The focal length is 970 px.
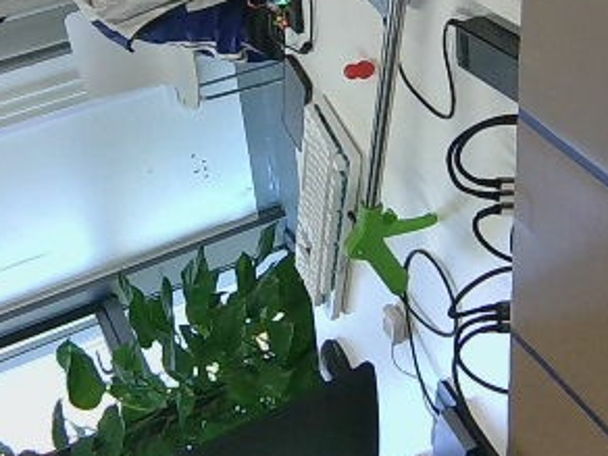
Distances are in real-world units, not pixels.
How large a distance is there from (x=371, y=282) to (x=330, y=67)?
13.24 inches

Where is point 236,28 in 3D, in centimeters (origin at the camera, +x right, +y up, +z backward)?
(-12.3, 36.2, -173.0)

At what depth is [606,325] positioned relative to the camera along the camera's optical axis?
2.480 ft

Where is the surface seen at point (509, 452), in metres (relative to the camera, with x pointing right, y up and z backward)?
(0.207, -0.225, -1.017)

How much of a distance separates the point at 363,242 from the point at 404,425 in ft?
1.63

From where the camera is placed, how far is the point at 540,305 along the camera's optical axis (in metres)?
0.84

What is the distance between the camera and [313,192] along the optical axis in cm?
143.8

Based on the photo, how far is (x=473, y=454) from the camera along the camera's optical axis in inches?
49.00

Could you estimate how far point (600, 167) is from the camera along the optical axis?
0.69 meters

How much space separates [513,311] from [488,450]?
1.230 feet

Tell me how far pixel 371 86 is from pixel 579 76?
1.706 feet

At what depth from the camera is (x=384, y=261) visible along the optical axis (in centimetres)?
116.0

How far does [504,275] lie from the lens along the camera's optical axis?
0.98 meters

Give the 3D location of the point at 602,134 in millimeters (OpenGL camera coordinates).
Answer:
(205, 65, -668)

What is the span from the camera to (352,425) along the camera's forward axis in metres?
1.15

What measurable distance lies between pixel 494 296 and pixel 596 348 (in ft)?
0.76

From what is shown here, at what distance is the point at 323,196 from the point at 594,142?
28.94 inches

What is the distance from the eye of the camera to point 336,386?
3.607 feet
